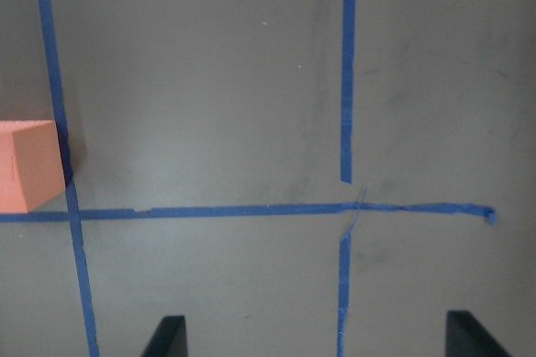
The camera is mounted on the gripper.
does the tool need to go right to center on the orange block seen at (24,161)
no
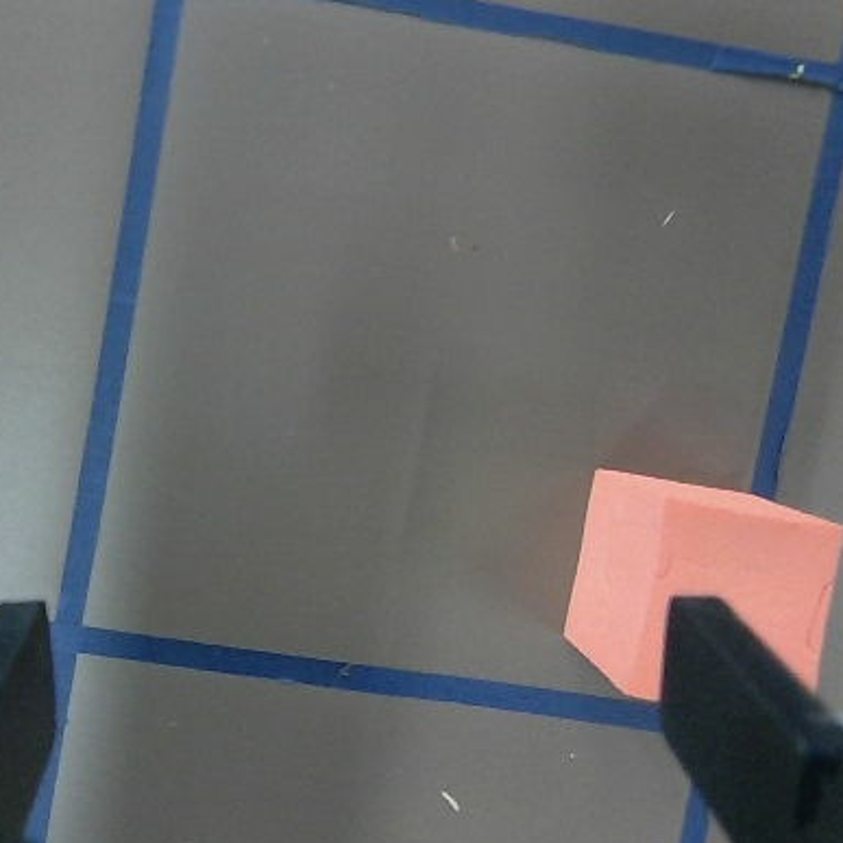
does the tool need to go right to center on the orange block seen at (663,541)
yes
